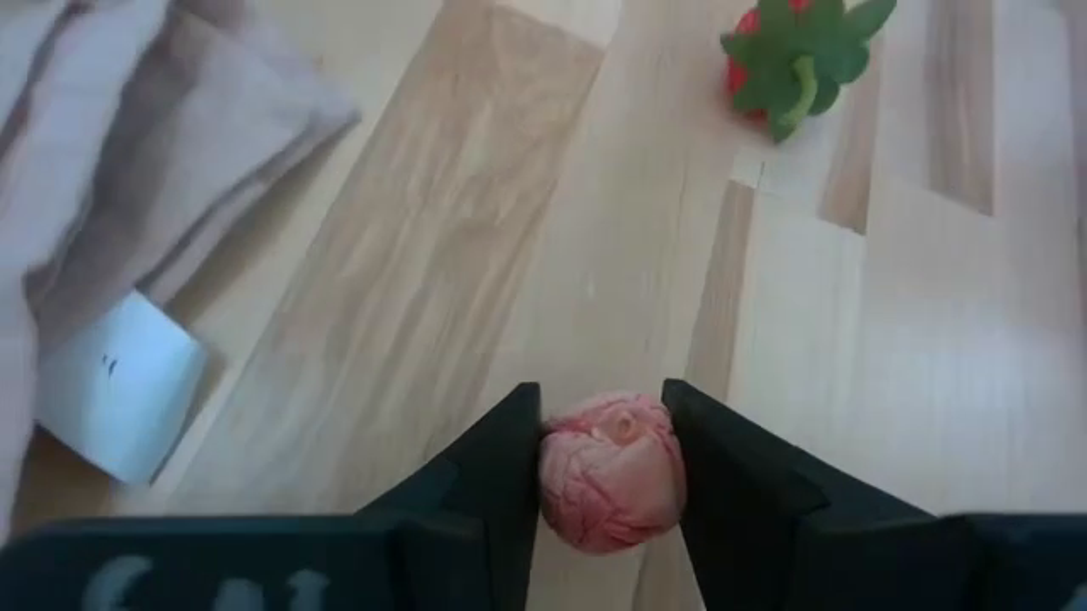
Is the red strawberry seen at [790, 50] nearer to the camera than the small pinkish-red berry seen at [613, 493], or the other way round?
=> The small pinkish-red berry is closer to the camera.
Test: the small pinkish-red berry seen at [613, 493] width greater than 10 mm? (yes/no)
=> Yes
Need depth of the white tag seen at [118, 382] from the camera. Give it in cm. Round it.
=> Maybe 9 cm.
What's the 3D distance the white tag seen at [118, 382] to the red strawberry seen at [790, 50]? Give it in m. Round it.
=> Just about 0.16 m.
